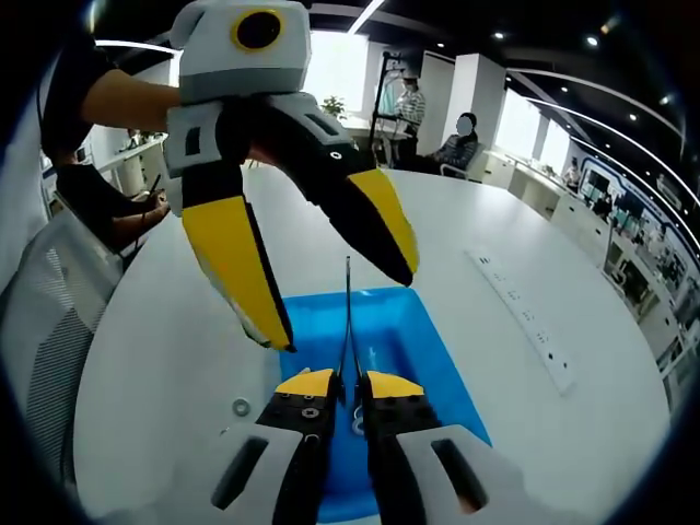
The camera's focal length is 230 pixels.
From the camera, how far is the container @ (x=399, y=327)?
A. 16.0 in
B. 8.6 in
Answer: B.
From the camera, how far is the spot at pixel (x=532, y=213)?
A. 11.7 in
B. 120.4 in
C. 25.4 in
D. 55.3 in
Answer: C.
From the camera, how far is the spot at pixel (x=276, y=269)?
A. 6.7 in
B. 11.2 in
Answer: B.
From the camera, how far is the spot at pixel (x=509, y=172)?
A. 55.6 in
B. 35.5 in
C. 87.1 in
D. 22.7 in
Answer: C.
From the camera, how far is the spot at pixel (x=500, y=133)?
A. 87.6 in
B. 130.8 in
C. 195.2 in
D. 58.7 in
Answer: B.
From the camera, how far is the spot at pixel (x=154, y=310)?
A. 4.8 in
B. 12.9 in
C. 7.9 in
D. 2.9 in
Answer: C.
